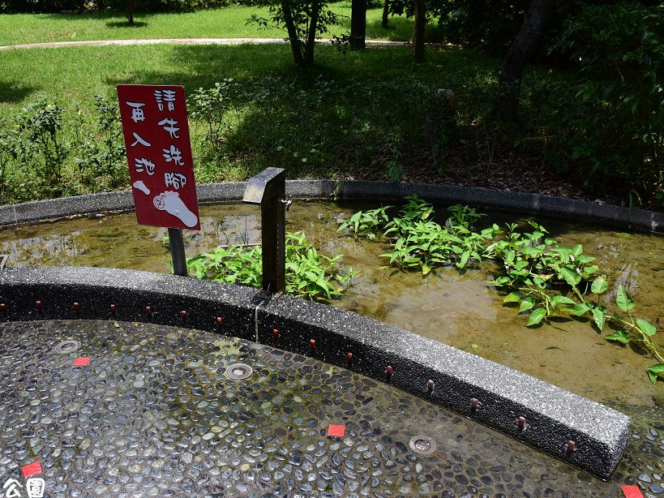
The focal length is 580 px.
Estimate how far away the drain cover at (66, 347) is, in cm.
324.6
